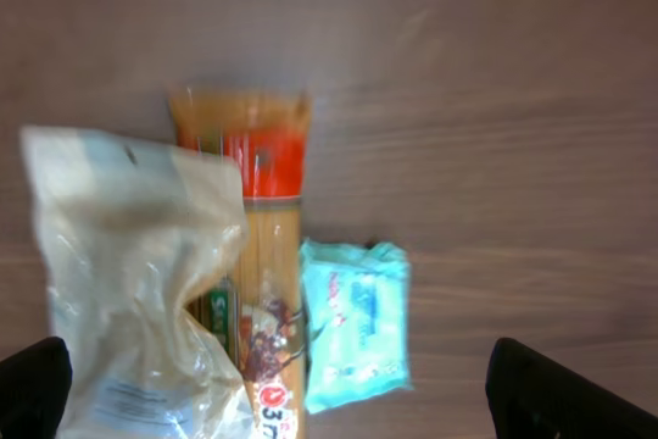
range to the packet located at x=356, y=276 from gripper tips (m): 0.200
